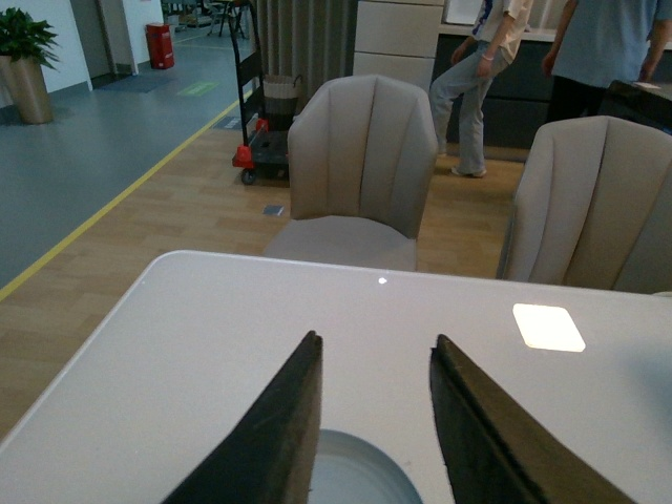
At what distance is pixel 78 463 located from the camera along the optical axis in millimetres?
419

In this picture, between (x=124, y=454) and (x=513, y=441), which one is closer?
(x=513, y=441)

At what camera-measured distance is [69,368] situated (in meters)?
0.523

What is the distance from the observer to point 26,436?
17.43 inches

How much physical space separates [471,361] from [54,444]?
0.507m

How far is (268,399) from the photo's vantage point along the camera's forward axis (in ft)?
0.243

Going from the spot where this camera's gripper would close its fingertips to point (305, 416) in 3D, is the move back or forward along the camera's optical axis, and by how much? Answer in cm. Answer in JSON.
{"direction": "back", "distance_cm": 2.5}

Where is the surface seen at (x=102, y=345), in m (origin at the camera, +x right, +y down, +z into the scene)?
(-0.312, 0.118, 0.557)

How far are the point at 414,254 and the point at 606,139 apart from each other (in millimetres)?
567

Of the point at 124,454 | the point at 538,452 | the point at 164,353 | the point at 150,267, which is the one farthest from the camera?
the point at 150,267

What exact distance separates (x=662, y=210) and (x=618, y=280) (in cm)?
21.0

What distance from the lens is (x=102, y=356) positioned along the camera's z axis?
54.0 cm

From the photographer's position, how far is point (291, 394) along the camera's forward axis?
75mm

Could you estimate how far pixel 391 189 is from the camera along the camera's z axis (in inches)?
49.62

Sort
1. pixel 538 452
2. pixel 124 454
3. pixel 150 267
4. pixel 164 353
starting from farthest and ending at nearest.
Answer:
1. pixel 150 267
2. pixel 164 353
3. pixel 124 454
4. pixel 538 452

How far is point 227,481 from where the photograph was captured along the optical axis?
0.188 ft

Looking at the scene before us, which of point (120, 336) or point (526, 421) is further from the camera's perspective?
point (120, 336)

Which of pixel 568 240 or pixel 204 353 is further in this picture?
pixel 568 240

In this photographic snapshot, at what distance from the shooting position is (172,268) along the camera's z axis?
719mm

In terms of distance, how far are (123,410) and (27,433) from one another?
0.308ft

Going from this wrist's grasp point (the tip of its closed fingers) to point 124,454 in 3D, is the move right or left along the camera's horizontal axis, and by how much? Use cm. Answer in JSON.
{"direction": "left", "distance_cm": 22.7}

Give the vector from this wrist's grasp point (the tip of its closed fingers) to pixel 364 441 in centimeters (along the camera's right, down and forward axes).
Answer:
(2.0, 16.0, 31.0)

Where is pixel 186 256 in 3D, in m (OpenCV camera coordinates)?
(-0.267, -0.002, 0.750)

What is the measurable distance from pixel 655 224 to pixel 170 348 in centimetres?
114.1

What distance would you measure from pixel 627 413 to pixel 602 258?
740mm

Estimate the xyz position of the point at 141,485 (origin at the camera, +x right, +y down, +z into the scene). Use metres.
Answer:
(-0.188, 0.221, 0.403)

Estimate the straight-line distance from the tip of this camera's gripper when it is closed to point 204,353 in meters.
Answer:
0.498
